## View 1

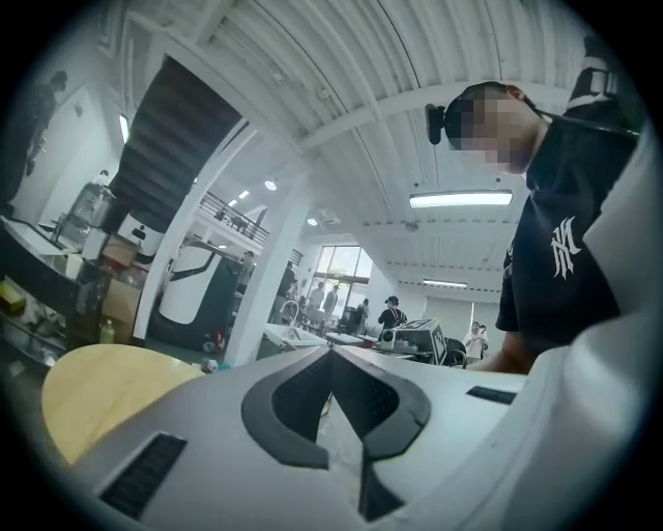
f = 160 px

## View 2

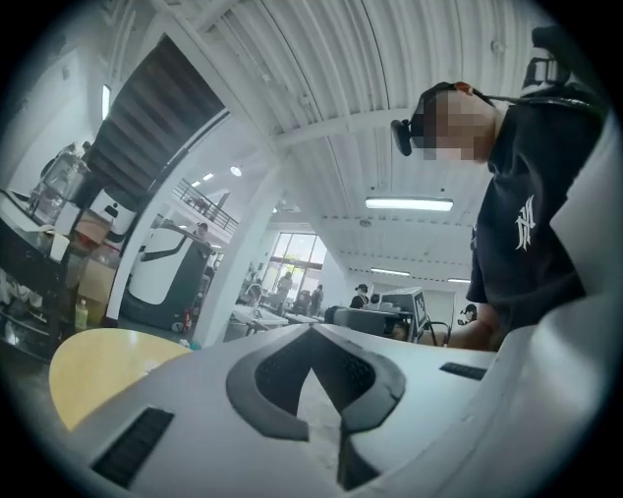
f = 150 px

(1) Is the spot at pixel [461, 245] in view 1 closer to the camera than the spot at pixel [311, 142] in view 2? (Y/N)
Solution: N
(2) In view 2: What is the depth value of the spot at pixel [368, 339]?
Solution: 8 centimeters
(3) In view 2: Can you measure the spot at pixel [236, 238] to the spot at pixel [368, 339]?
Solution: 163 centimeters
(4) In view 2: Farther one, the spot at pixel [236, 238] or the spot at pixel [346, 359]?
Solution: the spot at pixel [236, 238]
